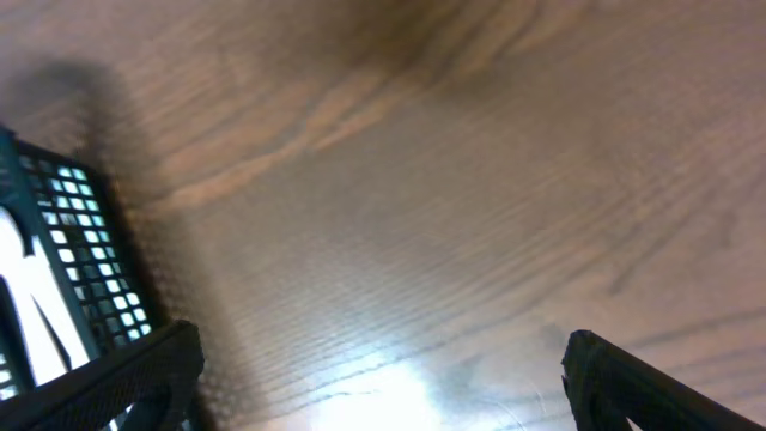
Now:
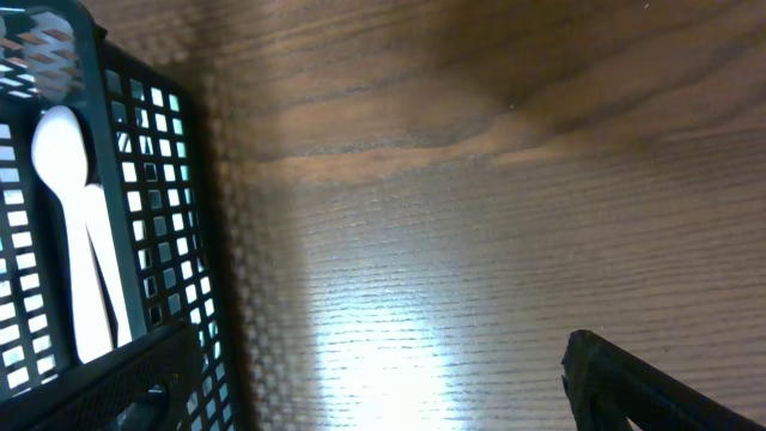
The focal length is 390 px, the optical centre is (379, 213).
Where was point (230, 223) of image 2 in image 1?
[145, 252]
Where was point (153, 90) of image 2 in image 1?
[61, 168]
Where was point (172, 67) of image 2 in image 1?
[75, 153]
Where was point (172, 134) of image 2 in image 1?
[82, 195]
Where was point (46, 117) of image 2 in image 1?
out of view
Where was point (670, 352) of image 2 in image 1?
[463, 238]
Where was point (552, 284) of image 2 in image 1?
[375, 219]
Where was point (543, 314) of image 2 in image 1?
[377, 241]
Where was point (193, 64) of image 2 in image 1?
[90, 147]
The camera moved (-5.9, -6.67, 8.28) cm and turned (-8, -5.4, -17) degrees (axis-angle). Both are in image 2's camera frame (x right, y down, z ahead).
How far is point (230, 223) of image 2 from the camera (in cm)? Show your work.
In image 1: (145, 252)
Lens distortion: small
With the camera's turn undone = (145, 252) rotated by (8, 5.4, 17) degrees = (197, 136)
Shift in y = 136 - 223 = -87 px
Pixels from centre = 136 - 213 = -77 px
Depth = (focal length × move down - pixels from centre × move ahead) / shift = (390 × (-6.67) - (-77) × 8.28) / (-87) = (-2601.3 - (-637.56)) / (-87) = -1963.74 / (-87) = 22.6 cm
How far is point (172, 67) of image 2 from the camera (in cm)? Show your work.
In image 1: (75, 153)
Lens distortion: small
With the camera's turn undone = (75, 153) rotated by (8, 5.4, 17) degrees = (155, 21)
Shift in y = 21 - 67 = -46 px
Pixels from centre = 21 - 213 = -192 px
Depth = (focal length × move down - pixels from centre × move ahead) / shift = (390 × (-6.67) - (-192) × 8.28) / (-46) = (-2601.3 - (-1589.76)) / (-46) = -1011.54 / (-46) = 22.0 cm
